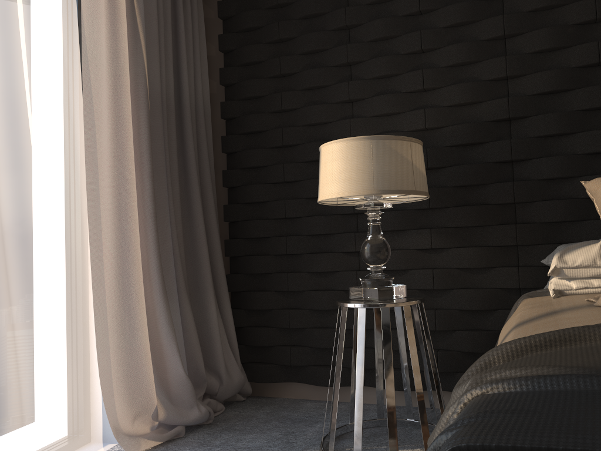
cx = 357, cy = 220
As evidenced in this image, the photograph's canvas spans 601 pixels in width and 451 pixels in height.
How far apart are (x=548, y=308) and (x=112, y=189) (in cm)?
180

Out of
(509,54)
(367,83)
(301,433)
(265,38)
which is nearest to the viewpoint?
(301,433)

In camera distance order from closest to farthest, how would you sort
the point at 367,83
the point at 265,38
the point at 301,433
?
the point at 301,433 → the point at 367,83 → the point at 265,38

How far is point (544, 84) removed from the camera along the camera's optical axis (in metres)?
2.38

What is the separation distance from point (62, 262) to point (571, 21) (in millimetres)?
2394

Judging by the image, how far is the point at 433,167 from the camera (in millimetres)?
2553

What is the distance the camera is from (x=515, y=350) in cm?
99

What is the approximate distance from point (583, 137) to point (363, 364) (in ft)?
4.62

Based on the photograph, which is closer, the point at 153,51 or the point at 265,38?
the point at 153,51

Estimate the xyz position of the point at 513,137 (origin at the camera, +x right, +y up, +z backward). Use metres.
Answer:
(0.74, 0.39, -2.46)

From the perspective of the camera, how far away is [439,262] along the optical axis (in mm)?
2555

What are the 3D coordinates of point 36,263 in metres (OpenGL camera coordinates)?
(-1.12, -0.15, -1.81)

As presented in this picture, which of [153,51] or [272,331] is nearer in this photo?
[153,51]

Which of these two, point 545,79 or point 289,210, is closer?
point 545,79

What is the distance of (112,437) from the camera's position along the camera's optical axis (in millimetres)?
2293

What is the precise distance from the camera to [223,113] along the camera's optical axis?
9.78 feet

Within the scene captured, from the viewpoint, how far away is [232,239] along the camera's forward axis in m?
2.94

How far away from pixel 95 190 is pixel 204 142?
888 millimetres

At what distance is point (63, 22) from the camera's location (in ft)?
6.67

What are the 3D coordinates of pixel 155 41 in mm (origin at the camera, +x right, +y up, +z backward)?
(-980, 868, -2507)

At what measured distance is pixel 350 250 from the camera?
8.80 feet

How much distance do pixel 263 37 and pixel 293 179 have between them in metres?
0.85

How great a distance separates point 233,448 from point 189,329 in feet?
2.05
